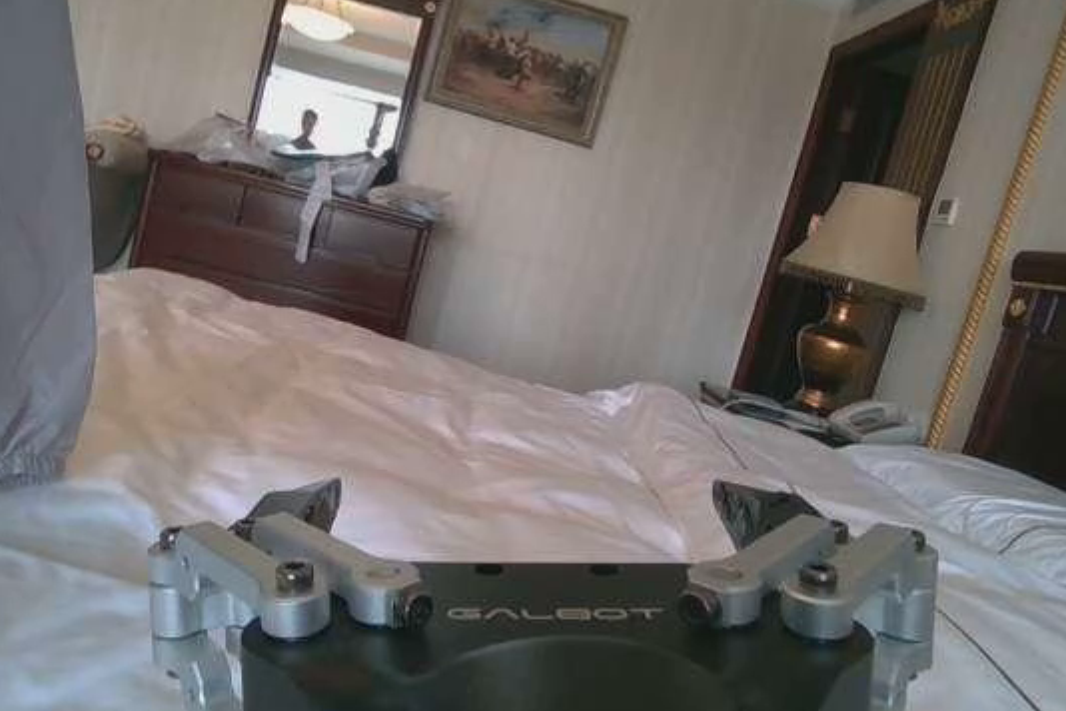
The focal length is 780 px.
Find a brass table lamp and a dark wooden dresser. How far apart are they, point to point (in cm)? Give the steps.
Brass table lamp: pixel (861, 250), depth ≈ 230.9 cm
Dark wooden dresser: pixel (216, 224), depth ≈ 317.9 cm
Offset in the image plane ≈ 222.4 cm
Depth offset = 317.9 - 230.9 = 87.0 cm
Total distance = √(offset in the image plane² + depth offset²) = √(222.4² + 87.0²) = 238.8 cm
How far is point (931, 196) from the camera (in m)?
2.556
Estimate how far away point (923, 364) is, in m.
2.378
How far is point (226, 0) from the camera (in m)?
3.548
